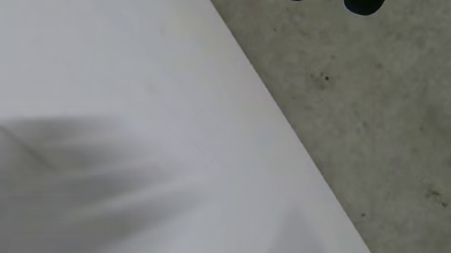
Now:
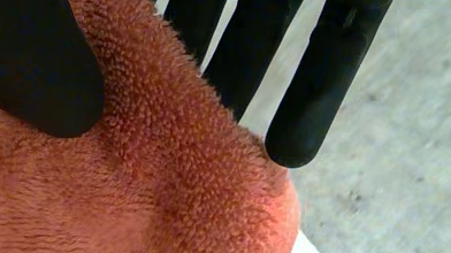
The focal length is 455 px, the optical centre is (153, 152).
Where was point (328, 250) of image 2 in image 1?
[295, 119]
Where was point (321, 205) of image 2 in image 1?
[296, 81]
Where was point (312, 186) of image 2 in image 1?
[291, 65]
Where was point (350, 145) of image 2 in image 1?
[328, 32]
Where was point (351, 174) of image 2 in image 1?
[325, 57]
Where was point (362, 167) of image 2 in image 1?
[335, 52]
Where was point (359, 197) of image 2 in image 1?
[327, 77]
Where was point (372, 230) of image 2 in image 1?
[332, 105]
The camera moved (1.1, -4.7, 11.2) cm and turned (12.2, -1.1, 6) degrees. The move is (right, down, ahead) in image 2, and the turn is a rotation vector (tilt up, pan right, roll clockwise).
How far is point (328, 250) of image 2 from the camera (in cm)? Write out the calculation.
In image 1: (295, 119)
Lens distortion: small
Without the rotation = (295, 119) rotated by (-12.2, 1.1, -6) degrees = (306, 201)
Parallax in y = 201 - 250 = -49 px
Pixels from centre = 201 - 152 = 49 px
Depth = (focal length · move down - pixels from centre · move ahead) / parallax = (455 · (-4.7) - 49 · 11.2) / (-49) = (-2138.5 - 548.8) / (-49) = -2687.3 / (-49) = 54.8 cm
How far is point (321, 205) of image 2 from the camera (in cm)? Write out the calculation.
In image 1: (296, 81)
Lens distortion: small
Without the rotation = (296, 81) rotated by (-12.2, 1.1, -6) degrees = (301, 163)
Parallax in y = 163 - 205 = -42 px
Pixels from centre = 163 - 152 = 11 px
Depth = (focal length · move down - pixels from centre · move ahead) / parallax = (455 · (-4.7) - 11 · 11.2) / (-42) = (-2138.5 - 123.2) / (-42) = -2261.7 / (-42) = 53.8 cm
